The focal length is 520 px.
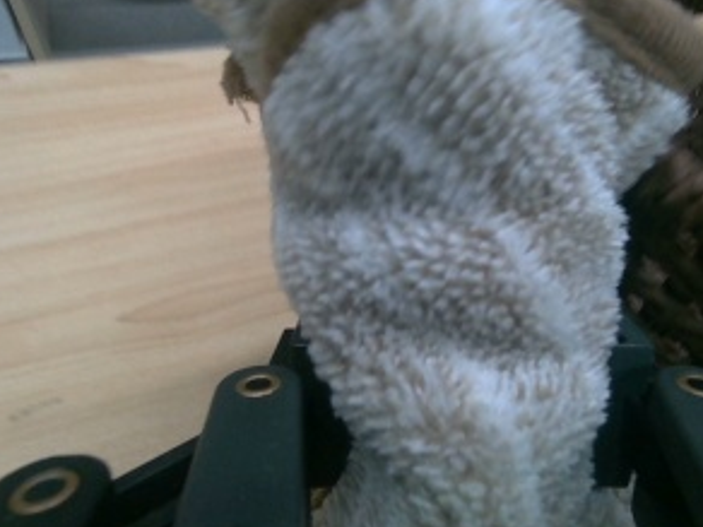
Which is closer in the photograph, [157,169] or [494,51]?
[494,51]

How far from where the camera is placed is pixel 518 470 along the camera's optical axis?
6.8 cm

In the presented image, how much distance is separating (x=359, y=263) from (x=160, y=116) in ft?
0.77

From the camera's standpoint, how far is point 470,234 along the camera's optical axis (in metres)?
0.07

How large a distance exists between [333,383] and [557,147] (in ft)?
0.15

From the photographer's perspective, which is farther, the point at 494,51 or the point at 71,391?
the point at 71,391

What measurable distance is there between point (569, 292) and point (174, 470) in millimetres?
59

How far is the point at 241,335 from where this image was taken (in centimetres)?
19.1

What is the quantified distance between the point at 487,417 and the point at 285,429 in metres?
0.03

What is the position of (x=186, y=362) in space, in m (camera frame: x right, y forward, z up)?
(-0.055, 0.182, -0.034)

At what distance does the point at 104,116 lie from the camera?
0.878ft

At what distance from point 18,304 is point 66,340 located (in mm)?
25

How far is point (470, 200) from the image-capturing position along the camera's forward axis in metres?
0.07

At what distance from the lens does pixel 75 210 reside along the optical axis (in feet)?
0.73

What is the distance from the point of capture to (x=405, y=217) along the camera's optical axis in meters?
0.07

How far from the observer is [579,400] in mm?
70

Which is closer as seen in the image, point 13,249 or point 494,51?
point 494,51

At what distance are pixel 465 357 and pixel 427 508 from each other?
2.1 centimetres

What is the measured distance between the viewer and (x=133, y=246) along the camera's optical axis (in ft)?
0.70

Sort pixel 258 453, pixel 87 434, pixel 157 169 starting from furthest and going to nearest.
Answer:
pixel 157 169, pixel 87 434, pixel 258 453

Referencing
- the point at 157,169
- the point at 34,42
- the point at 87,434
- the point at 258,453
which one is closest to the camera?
the point at 258,453

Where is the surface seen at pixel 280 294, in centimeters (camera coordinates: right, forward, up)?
(-2.7, 20.4, -1.2)

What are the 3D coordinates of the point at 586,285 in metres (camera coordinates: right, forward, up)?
(0.033, 0.070, -0.003)
